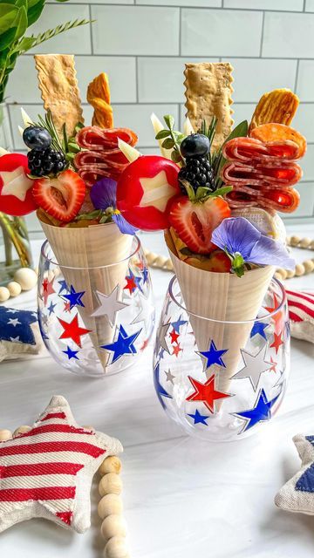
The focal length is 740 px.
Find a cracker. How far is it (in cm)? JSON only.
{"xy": [209, 97], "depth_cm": 53.2}
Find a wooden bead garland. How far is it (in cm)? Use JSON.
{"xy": [112, 509], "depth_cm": 49.0}
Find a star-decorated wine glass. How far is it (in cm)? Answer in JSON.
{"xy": [221, 367], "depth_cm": 51.6}
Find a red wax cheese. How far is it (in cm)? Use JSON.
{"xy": [147, 192], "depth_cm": 48.4}
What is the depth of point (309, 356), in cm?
64.7
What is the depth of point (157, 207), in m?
0.49
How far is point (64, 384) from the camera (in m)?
0.61
